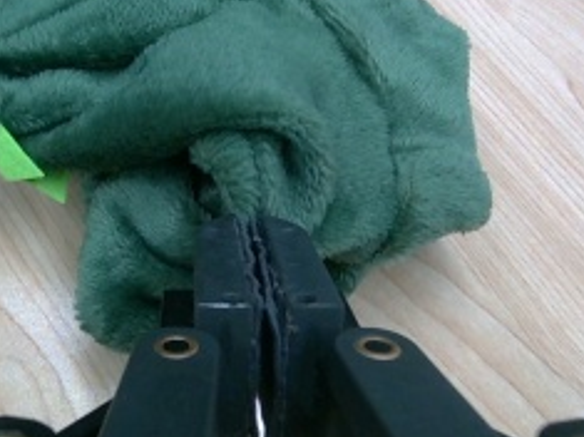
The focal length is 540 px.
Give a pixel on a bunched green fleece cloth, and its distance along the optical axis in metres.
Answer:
(234, 65), 0.115 metres

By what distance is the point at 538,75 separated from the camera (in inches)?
9.06

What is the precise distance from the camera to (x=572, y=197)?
8.01 inches

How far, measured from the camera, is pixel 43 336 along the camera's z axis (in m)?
0.134

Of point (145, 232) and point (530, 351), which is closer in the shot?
point (145, 232)

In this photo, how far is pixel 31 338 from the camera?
0.133m

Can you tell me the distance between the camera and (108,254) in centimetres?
11.4

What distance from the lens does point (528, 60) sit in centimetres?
23.3

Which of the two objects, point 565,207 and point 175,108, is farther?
point 565,207

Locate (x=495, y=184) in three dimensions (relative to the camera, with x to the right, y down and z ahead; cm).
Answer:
(6.8, -1.1, 19.8)

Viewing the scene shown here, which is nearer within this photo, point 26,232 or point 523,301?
point 26,232

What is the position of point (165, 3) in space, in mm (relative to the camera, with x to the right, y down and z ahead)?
(-29, -50, 122)

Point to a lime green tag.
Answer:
(13, 157)

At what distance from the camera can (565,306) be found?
0.181 m

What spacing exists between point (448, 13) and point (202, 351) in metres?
0.210

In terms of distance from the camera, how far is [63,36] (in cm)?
11.9

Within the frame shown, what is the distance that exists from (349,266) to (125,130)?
60 mm

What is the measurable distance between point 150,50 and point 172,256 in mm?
47

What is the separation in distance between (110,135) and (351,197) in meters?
0.056
